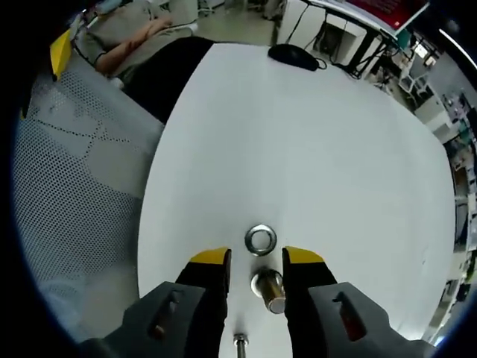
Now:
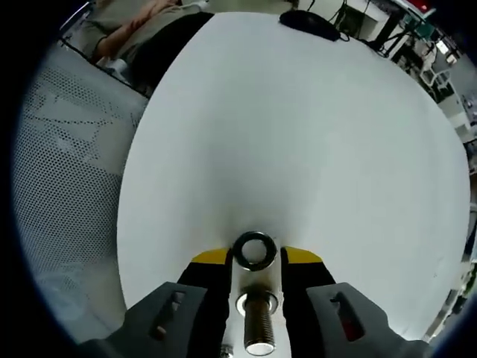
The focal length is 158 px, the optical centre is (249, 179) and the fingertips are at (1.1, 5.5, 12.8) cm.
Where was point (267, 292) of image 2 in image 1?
[274, 271]
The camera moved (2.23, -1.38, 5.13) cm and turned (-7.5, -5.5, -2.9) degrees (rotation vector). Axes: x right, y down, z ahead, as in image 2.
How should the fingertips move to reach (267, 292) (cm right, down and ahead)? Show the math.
Same point in image 1: (274, 271)
Lens distortion: too large to triangulate
Estimated depth ≈ 10.7 cm
Right of the camera ≈ 1.5 cm
Down from the camera ≈ 9.4 cm
From the fingertips = (right, down, depth) - fingertips = (1.5, 9.4, 10.7) - (1.1, 5.5, 12.8) = (0.4, 3.9, -2.1) cm
Would closing now pinch that exact spot? no
